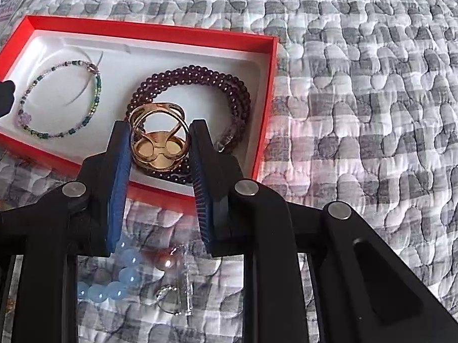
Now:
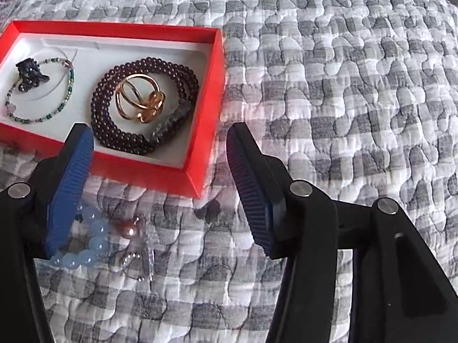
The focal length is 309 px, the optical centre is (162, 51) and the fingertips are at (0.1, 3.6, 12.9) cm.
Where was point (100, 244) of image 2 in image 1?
[131, 276]
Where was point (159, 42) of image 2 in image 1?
[203, 49]
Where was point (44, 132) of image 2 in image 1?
[63, 152]
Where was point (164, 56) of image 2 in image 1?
[209, 64]
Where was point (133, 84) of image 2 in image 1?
[172, 96]
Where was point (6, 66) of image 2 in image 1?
[19, 67]
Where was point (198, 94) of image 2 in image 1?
[253, 110]
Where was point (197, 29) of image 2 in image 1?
[252, 37]
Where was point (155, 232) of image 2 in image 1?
[194, 263]
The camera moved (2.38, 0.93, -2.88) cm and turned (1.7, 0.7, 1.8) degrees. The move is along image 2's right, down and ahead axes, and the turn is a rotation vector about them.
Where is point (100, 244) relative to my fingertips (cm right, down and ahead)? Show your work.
Same point in image 1: (131, 276)
Lens distortion: too large to triangulate
Depth ≈ 16.2 cm
Right of the camera ≈ -3.9 cm
Down from the camera ≈ 12.0 cm
From the fingertips = (right, down, depth) - fingertips = (-3.9, 12.0, 16.2) - (0.1, 3.6, 12.9) = (-4.0, 8.4, 3.3) cm
Between the fingers? no
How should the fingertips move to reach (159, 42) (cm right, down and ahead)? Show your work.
Same point in image 1: (203, 49)
Lens distortion: small
With the camera's turn undone = (203, 49) rotated by (-1.7, -0.7, -1.8) degrees = (199, 57)
Parallax in x = 199 - 159 = 40 px
Pixels from centre = 199 - 162 = 37 px
Depth = (focal length × move right - pixels from centre × move ahead) / parallax = (309 × 2.38 - 37 × (-2.88)) / 40 = (735.42 - (-106.56)) / 40 = 841.98 / 40 = 21.0 cm
Right of the camera = (x - centre x) × depth / focal length = (159 - 162) × 21.0 / 309 = -0.2 cm
Down from the camera = (y - centre y) × depth / focal length = (42 - 51) × 21.0 / 309 = -0.6 cm
From the fingertips = (right, down, depth) - fingertips = (-0.2, -0.6, 21.0) - (0.1, 3.6, 12.9) = (-0.3, -4.2, 8.1) cm
Between the fingers? no
